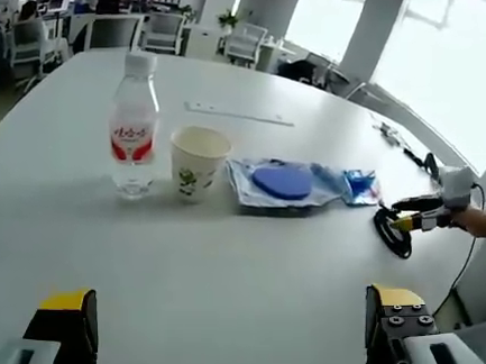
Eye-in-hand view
Prompt: What would you say the width of the paper cup is?
Response: About 2.4 in

Prompt: Do you think the paper cup or the blue wipes pack is closer to the camera?
Response: The paper cup

Prompt: Tell me the actual length of the paper cup.
Response: About 3.6 in

Prompt: Checking: how far is the blue disc at pixel (281, 181) from the blue wipes pack at pixel (351, 183)?
Response: About 6.5 in

